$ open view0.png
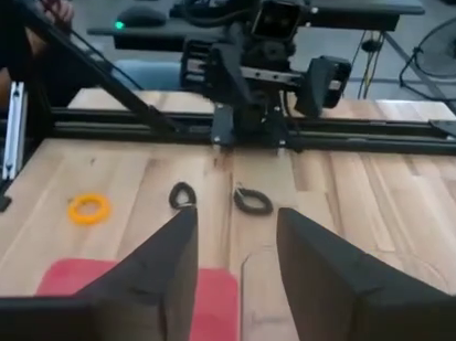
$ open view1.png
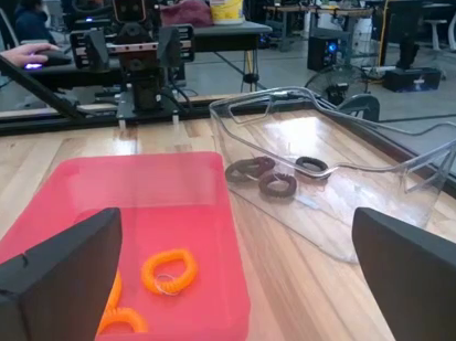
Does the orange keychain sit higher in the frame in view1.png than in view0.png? No.
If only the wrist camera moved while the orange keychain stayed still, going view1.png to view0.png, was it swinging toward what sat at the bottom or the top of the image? The bottom.
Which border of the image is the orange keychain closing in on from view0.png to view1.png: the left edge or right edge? Right edge.
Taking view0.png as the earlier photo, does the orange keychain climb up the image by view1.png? No.
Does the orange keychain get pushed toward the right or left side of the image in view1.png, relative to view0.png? Right.
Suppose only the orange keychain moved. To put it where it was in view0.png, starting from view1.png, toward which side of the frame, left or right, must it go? Left.
